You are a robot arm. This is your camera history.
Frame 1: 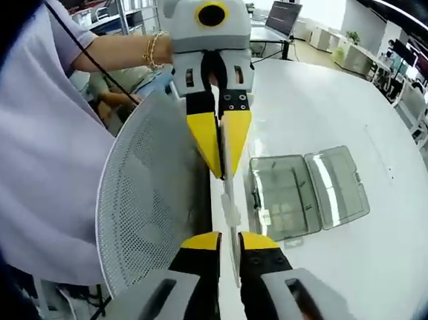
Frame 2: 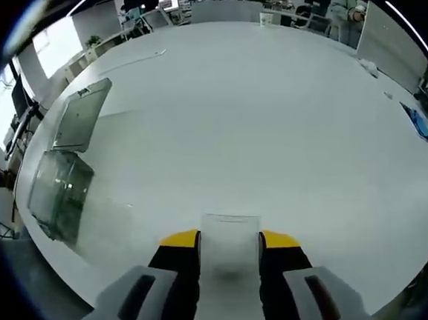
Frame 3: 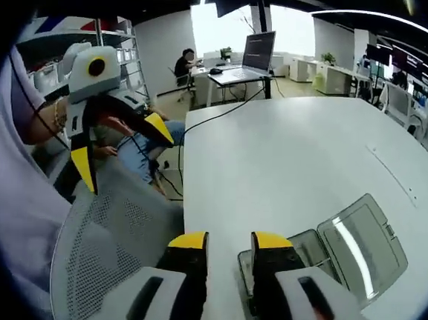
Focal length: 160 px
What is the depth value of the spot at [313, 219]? approx. 228 millimeters
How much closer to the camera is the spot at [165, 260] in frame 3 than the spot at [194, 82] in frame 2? 186 millimeters
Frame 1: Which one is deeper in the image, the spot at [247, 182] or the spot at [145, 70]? the spot at [145, 70]
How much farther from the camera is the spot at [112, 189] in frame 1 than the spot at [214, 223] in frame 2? 55 millimeters
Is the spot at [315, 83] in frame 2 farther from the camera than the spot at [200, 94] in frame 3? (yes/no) no
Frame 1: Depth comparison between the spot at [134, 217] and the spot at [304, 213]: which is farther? the spot at [304, 213]
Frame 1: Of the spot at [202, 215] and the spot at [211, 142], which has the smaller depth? the spot at [211, 142]
